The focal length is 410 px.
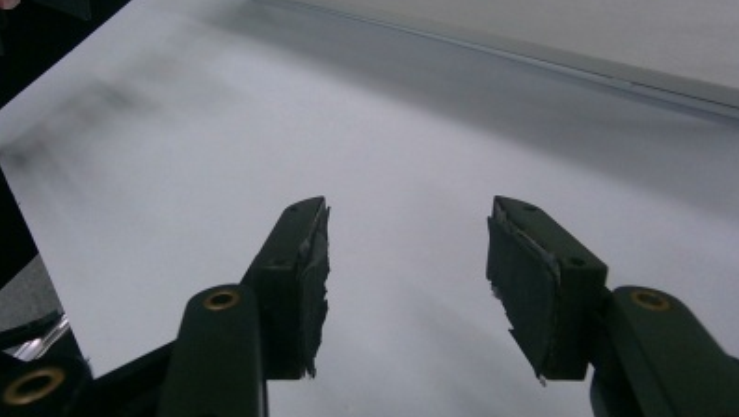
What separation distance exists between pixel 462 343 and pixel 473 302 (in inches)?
0.69

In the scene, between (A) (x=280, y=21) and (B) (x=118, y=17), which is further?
(B) (x=118, y=17)

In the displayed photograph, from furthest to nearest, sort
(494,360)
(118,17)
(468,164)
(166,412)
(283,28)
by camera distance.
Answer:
(118,17), (283,28), (468,164), (494,360), (166,412)

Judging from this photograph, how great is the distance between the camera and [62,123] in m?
0.387

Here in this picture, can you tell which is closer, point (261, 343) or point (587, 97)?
point (261, 343)

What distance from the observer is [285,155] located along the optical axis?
0.836 feet

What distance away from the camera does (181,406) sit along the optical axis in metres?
0.050

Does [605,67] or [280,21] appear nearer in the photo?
[605,67]

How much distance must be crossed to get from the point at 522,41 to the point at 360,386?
189 millimetres

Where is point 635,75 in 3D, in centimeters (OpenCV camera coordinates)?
(12.2, -6.1, 18.1)

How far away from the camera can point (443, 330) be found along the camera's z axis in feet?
0.551

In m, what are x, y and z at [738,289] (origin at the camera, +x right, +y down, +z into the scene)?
(0.128, 0.028, 0.138)

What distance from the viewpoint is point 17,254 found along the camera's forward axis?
1.143 meters

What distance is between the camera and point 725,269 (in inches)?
5.60

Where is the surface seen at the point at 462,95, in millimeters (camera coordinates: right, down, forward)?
(52, -63, 226)

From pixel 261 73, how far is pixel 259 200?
0.392 feet

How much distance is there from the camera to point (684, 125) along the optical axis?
0.172 m

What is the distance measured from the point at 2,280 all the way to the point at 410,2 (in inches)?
56.39

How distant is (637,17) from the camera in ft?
0.632

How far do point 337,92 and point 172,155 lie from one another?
13.4cm

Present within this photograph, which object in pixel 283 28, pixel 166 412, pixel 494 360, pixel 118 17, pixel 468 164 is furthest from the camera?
pixel 118 17

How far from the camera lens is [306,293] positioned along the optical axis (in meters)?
0.078

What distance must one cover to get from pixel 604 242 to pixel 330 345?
0.124 m
